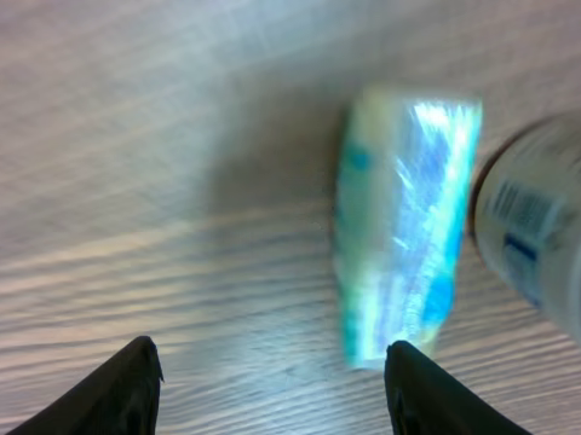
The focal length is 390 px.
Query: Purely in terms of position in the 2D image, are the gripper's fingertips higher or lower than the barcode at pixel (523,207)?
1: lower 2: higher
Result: 1
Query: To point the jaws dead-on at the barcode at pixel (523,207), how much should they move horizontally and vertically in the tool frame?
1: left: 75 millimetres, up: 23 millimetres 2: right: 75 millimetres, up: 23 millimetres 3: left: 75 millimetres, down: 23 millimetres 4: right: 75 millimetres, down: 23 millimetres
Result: 2
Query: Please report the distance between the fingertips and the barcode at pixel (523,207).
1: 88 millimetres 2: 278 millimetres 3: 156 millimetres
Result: 1
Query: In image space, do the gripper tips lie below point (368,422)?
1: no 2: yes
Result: 1
